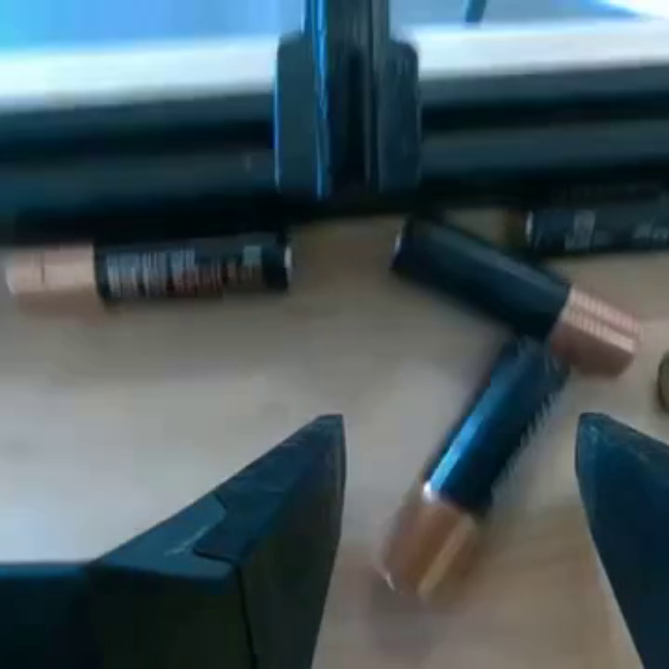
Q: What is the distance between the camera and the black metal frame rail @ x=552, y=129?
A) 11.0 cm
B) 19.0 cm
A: A
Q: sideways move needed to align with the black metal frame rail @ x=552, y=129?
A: right: 1.5 cm
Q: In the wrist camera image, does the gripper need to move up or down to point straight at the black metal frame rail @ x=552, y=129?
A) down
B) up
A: B
